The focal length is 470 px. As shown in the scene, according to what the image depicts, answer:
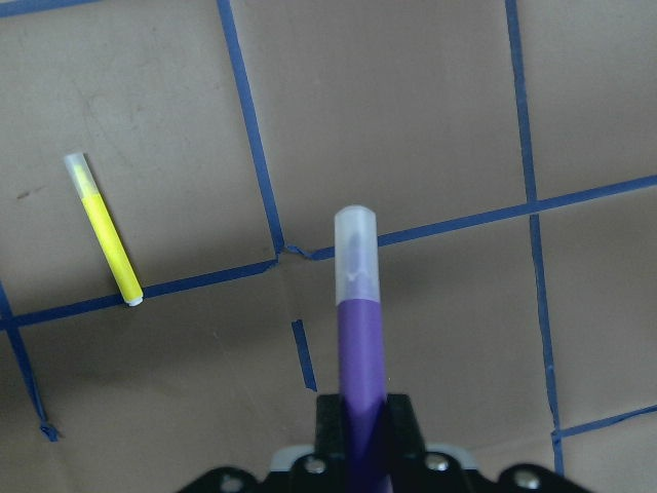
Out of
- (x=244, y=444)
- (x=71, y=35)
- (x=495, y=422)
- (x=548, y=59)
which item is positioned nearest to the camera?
(x=71, y=35)

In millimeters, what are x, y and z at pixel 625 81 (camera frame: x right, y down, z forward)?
(270, -151, 435)

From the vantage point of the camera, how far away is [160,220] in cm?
40.5

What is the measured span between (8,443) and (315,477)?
445mm

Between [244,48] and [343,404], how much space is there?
1.063 feet

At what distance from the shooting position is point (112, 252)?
39.5 cm

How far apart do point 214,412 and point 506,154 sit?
1.183 ft

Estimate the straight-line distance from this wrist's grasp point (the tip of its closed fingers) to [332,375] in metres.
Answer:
0.299

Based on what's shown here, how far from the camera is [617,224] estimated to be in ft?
1.512

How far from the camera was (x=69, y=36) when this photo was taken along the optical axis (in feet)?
1.214

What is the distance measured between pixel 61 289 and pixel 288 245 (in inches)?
7.77

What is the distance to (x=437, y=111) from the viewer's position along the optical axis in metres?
0.418

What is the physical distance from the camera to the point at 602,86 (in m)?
0.433

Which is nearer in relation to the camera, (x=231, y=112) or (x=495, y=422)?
(x=231, y=112)

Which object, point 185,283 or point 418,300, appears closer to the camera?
point 185,283

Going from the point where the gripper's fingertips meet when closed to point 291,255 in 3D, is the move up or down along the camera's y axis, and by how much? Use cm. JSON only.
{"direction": "up", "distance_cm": 5.0}

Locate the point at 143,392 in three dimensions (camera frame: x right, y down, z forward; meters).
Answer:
(-0.172, 0.133, 0.432)

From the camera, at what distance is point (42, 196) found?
0.389 meters

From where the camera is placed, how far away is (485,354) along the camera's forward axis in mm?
469

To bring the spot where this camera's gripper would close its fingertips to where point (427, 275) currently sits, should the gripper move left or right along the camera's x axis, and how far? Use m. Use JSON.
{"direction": "right", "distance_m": 0.077}

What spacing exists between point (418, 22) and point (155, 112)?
0.232 m

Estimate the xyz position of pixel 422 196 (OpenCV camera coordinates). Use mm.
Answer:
(81, -45, 431)

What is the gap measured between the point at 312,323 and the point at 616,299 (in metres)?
0.307

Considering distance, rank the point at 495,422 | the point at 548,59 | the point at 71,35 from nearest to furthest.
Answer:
the point at 71,35 → the point at 548,59 → the point at 495,422

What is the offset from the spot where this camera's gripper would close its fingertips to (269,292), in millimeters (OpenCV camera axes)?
(-69, -17, 268)

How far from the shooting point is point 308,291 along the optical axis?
433 millimetres

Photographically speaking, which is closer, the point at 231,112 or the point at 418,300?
the point at 231,112
